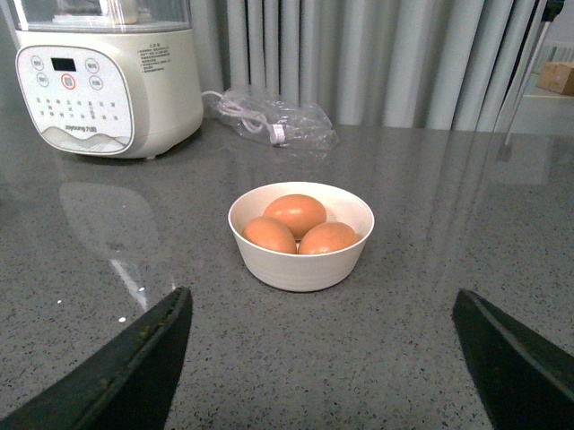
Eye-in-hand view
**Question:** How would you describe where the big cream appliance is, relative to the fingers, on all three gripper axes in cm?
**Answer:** Left: 22.0 centimeters / up: 1.7 centimeters / forward: 36.7 centimeters

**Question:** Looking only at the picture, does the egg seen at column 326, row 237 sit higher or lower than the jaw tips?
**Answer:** Higher

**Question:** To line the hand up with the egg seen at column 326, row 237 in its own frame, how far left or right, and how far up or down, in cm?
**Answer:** Right: 2.0 centimeters / down: 7.5 centimeters

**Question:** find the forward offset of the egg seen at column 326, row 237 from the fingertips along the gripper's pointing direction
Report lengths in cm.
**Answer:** 14.7 centimeters

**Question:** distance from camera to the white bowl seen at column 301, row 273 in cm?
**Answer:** 25.5 centimeters

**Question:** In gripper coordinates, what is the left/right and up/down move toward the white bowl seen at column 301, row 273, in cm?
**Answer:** Right: 0.2 centimeters / down: 9.2 centimeters

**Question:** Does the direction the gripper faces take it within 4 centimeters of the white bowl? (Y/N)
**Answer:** N

